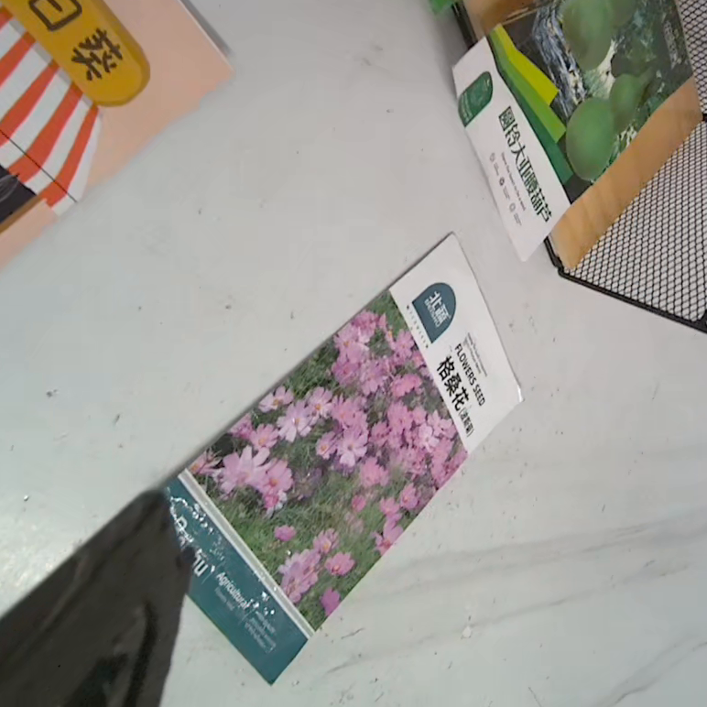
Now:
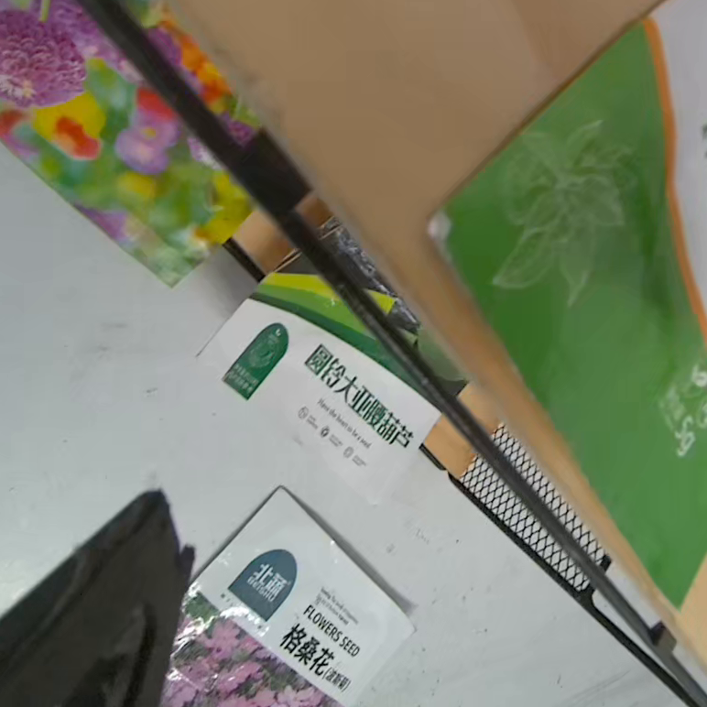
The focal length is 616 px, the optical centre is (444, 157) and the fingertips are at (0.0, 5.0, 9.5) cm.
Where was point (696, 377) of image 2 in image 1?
out of view
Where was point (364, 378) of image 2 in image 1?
[529, 150]
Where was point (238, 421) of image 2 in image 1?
[439, 158]
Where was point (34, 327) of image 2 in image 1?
[334, 24]
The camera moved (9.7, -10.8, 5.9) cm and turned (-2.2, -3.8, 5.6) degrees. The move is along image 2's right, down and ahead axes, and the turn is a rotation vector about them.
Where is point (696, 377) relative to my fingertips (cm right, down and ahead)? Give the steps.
Match in image 1: out of view, so can't triangulate
Estimated depth ≈ 11.8 cm
Right of the camera ≈ 4.8 cm
Down from the camera ≈ 4.0 cm
From the fingertips = (right, down, depth) − fingertips = (4.8, 4.0, 11.8) − (0.0, 5.0, 9.5) = (4.8, -1.0, 2.3) cm
Between the fingers? no
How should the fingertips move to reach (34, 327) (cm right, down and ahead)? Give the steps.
Match in image 1: (334, 24)
Lens distortion: small
With the camera's turn undone = (334, 24) rotated by (2.2, 3.8, -5.6) degrees = (361, 10)
Parallax in x = 361 − 34 = 327 px
Pixels from centre = 361 − 444 = -83 px
Depth = (focal length × move right − pixels from centre × move ahead) ÷ parallax = (616 × 9.7 − (-83) × 5.9) ÷ 327 = (5975.2 − (-489.7)) ÷ 327 = 6464.9 ÷ 327 = 19.8 cm
Right of the camera ≈ -13.3 cm
Down from the camera ≈ 5.1 cm
From the fingertips = (right, down, depth) − fingertips = (-13.3, 5.1, 19.8) − (0.0, 5.0, 9.5) = (-13.3, 0.1, 10.3) cm
Between the fingers? no
